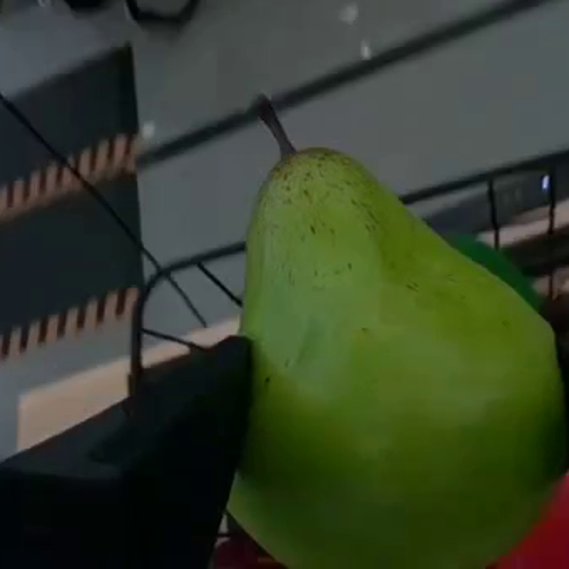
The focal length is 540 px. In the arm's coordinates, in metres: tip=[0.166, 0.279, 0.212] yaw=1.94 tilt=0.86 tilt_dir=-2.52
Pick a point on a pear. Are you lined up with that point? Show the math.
Pear: at (394, 369)
Where the gripper would land if lowered straight down: (405, 367)
Offset right in the image ≈ 0.002 m
Offset up in the image ≈ -0.007 m
Image right, in the arm's axes = (cos(yaw), sin(yaw)) = (cos(1.94), sin(1.94)) = (-0.361, 0.933)
Image up, in the arm's axes = (-sin(yaw), cos(yaw)) = (-0.933, -0.361)
Move = offset right × image right + offset up × image up = 0.002 × (-0.361, 0.933) + (-0.007) × (-0.933, -0.361) = (0.006, 0.004) m
Goal = tip + move = (0.166, 0.279) + (0.006, 0.004) = (0.172, 0.283) m
Distance to move = √(0.006² + 0.004²) = 0.007 m
Lined up (within 0.02 m)? 0.007 < 0.02, so yes
